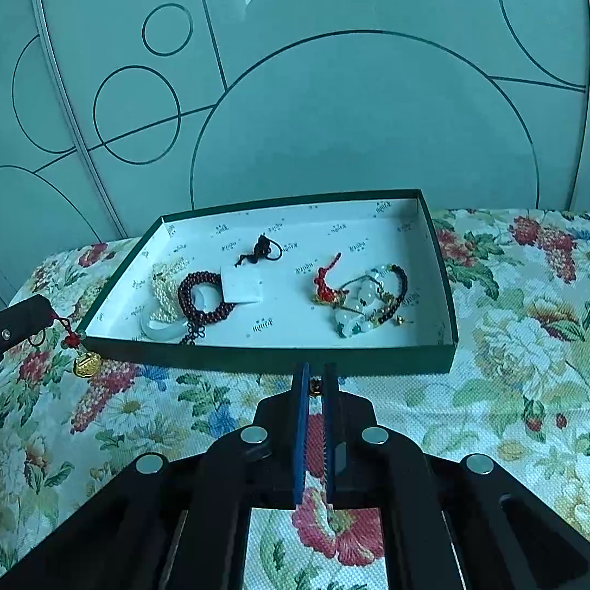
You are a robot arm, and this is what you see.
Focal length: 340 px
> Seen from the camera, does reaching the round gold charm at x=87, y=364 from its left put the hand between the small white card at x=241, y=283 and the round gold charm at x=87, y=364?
no
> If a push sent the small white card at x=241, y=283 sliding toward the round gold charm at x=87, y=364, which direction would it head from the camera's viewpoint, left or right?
left
